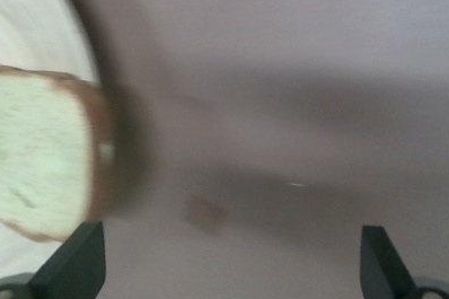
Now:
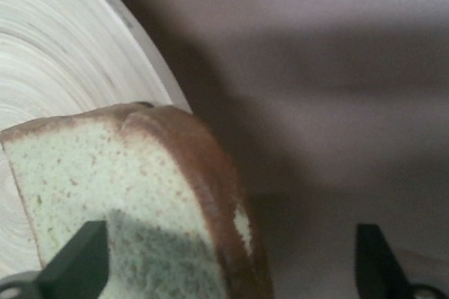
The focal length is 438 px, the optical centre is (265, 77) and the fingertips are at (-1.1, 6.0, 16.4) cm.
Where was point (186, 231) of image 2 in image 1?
[75, 147]
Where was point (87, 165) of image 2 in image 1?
[27, 100]
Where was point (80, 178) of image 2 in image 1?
[20, 107]
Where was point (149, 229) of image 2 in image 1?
[54, 143]
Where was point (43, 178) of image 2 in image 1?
out of view
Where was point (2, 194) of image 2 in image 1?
out of view
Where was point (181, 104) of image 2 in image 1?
[96, 82]
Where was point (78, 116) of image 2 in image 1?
[29, 72]
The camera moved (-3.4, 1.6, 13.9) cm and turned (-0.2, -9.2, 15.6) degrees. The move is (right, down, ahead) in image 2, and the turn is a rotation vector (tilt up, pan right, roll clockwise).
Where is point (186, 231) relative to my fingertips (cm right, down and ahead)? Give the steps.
Match in image 1: (75, 147)
Lens distortion: small
Without the rotation = (75, 147) rotated by (0.2, 9.2, -15.6) degrees = (177, 179)
Shift in y = 179 - 231 = -52 px
Pixels from centre = 179 - 77 = 102 px
Depth = (focal length · move down - pixels from centre · move ahead) / shift = (438 · 1.6 - 102 · 13.9) / (-52) = (700.8 - 1417.8) / (-52) = -717 / (-52) = 13.8 cm
Right of the camera = (x - centre x) · depth / focal length = (186 - 265) · 13.8 / 438 = -2.5 cm
Down from the camera = (y - centre y) · depth / focal length = (231 - 77) · 13.8 / 438 = 4.9 cm
From the fingertips = (right, down, depth) - fingertips = (-2.5, 4.9, 13.8) - (-1.1, 6.0, 16.4) = (-1.4, -1.1, -2.6) cm
Between the fingers? maybe
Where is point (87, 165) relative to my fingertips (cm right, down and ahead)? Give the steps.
Match in image 1: (27, 100)
Lens distortion: small, but there's too little parallax to triangulate reliably
Depth by eye ≈ 16.1 cm
Right of the camera = (x - centre x) · depth / focal length = (87 - 265) · 16.1 / 438 = -6.5 cm
Down from the camera = (y - centre y) · depth / focal length = (165 - 77) · 16.1 / 438 = 3.2 cm
From the fingertips = (right, down, depth) - fingertips = (-6.5, 3.2, 16.1) - (-1.1, 6.0, 16.4) = (-5.4, -2.8, -0.3) cm
Between the fingers? no
